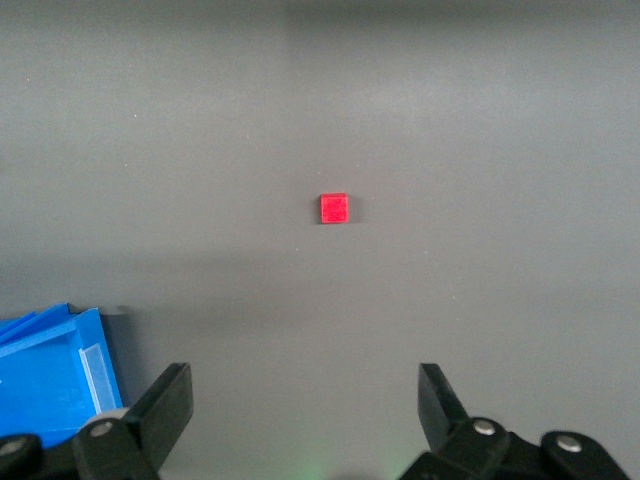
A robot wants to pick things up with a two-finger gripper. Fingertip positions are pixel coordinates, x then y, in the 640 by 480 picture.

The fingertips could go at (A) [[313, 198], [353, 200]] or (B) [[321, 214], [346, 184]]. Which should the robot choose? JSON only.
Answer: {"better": "A", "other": "slips"}

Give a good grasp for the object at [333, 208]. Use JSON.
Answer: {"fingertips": [[314, 209], [354, 207]]}

